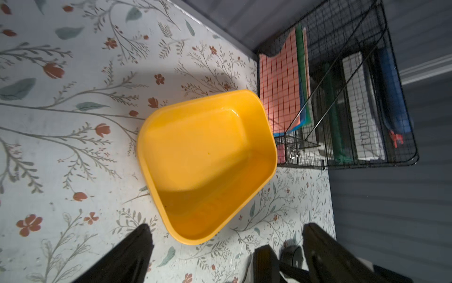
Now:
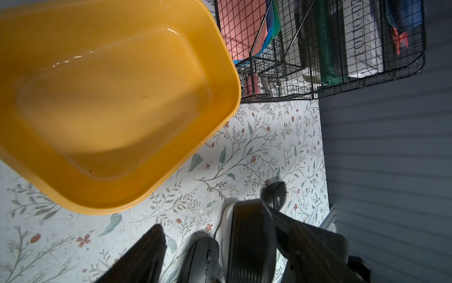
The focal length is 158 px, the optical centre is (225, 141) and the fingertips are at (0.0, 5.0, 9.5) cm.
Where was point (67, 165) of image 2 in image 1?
[156, 199]
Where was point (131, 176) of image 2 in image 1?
[191, 216]
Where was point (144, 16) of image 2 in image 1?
[219, 102]
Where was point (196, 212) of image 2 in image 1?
[227, 262]
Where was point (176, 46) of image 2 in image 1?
[233, 120]
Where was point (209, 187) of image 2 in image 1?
[240, 238]
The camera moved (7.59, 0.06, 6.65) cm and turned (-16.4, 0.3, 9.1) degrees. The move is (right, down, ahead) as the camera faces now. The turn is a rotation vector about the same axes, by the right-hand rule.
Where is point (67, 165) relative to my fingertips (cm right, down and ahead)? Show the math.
Match in image 1: (156, 199)
Lens distortion: small
Corrected for the turn = (156, 199) rotated by (16.4, -0.3, -9.1) degrees = (166, 161)
Disparity in x = 166 − 67 = 99 px
Pixels from centre = 166 − 225 = -59 px
Depth = (focal length × move right − pixels from centre × move ahead) / disparity = (158 × 7.59 − (-59) × 6.65) / 99 = (1199.22 − (-392.35)) / 99 = 1591.57 / 99 = 16.1 cm
Right of the camera = (x − centre x) × depth / focal length = (67 − 225) × 16.1 / 158 = -16.1 cm
Down from the camera = (y − centre y) × depth / focal length = (165 − 141) × 16.1 / 158 = 2.4 cm
From the fingertips = (right, down, depth) − fingertips = (-16.1, 2.4, 16.1) − (0.0, 5.0, 9.5) = (-16.1, -2.6, 6.6) cm
Between the fingers? no
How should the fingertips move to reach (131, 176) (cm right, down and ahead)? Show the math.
Match in image 1: (191, 216)
Lens distortion: small
Corrected for the turn = (191, 216) rotated by (16.4, -0.3, -9.1) degrees = (201, 170)
Disparity in x = 201 − 131 = 70 px
Pixels from centre = 201 − 225 = -24 px
Depth = (focal length × move right − pixels from centre × move ahead) / disparity = (158 × 7.59 − (-24) × 6.65) / 70 = (1199.22 − (-159.6)) / 70 = 1358.82 / 70 = 19.4 cm
Right of the camera ≈ -11.5 cm
Down from the camera ≈ 4.1 cm
From the fingertips = (right, down, depth) − fingertips = (-11.5, 4.1, 19.4) − (0.0, 5.0, 9.5) = (-11.5, -0.9, 9.9) cm
Between the fingers? no
